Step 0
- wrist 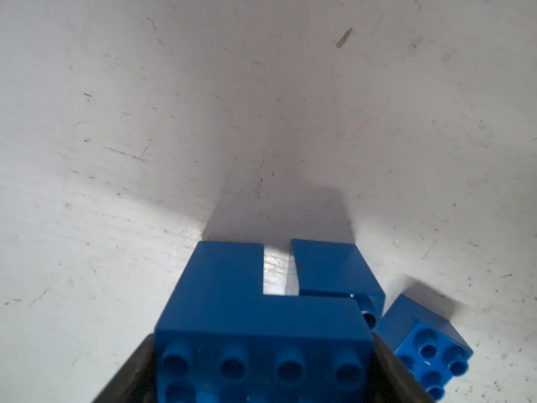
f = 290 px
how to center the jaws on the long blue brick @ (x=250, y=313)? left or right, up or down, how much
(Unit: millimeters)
3 mm left, 16 mm up.
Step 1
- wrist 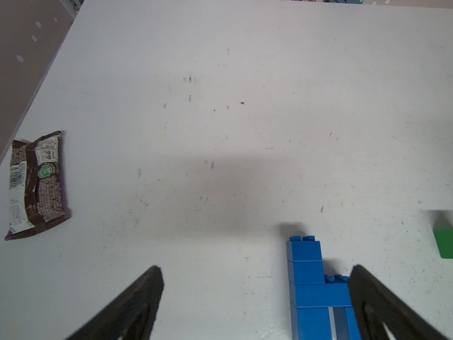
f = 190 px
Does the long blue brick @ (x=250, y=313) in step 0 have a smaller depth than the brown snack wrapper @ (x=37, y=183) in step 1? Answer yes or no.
Yes.
